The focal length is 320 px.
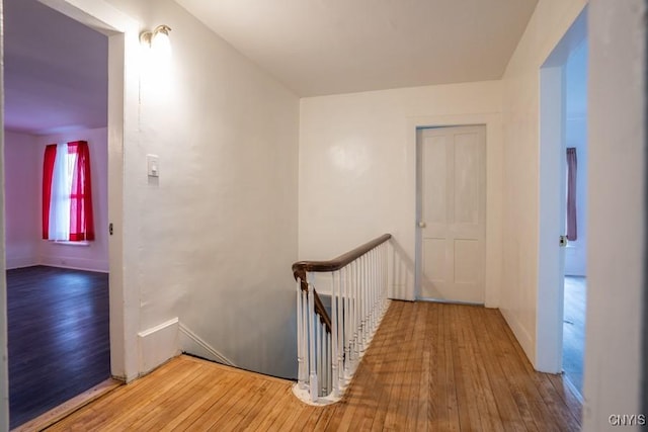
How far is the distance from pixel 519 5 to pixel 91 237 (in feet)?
21.6

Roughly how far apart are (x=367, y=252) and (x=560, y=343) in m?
1.39

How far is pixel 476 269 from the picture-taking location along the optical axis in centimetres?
352

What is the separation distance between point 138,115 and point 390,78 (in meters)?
2.48

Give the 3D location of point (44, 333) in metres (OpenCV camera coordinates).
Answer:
(-2.40, 1.01, 2.71)

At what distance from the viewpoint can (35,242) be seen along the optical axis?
5898 millimetres

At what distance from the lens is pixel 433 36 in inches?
98.9

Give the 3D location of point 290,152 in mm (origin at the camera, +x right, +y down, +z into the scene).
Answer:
(-408, -766, 3799)

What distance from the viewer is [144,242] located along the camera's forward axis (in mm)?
1945

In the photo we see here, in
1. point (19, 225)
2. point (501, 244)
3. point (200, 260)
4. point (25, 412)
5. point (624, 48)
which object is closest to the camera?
point (624, 48)

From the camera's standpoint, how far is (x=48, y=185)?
566 centimetres

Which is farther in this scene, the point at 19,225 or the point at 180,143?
the point at 19,225

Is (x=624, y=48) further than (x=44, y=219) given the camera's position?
No

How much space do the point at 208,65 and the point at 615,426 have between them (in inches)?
111

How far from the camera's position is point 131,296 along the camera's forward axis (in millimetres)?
1870

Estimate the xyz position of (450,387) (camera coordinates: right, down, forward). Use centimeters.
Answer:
(75, 102, 188)

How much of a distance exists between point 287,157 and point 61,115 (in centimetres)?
361

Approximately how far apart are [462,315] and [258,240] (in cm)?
217

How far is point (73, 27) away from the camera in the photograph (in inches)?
92.5

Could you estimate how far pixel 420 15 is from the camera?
2.23m

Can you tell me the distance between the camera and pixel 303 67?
313 cm

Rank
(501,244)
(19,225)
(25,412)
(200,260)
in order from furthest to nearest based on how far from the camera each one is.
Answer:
(19,225), (501,244), (200,260), (25,412)
